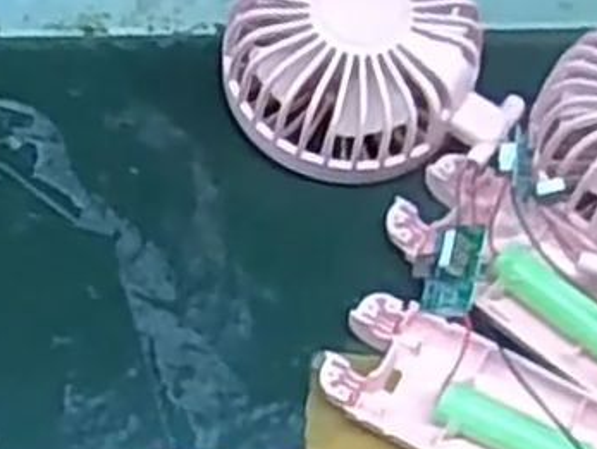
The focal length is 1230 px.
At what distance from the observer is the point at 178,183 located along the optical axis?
0.429 metres

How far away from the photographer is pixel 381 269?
1.345 ft

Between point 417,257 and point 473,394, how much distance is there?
5.1 cm

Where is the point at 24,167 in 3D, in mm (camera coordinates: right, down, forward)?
(-95, -19, 427)

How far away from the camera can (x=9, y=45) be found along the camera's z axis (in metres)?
0.452

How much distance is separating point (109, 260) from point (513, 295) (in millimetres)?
134

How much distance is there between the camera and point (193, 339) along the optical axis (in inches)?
15.65

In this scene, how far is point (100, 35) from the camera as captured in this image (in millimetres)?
454

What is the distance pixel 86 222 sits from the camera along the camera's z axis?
1.369 feet

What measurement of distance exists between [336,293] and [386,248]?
0.023 m

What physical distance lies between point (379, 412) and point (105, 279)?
0.100 m

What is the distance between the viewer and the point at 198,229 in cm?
42.0

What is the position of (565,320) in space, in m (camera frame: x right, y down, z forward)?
(0.086, 0.031, 0.400)

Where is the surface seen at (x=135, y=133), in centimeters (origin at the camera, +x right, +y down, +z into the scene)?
(-5.8, -3.2, 43.9)

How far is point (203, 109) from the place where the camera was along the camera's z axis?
445 millimetres

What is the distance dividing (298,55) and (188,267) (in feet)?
0.258

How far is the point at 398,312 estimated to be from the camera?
0.395 meters
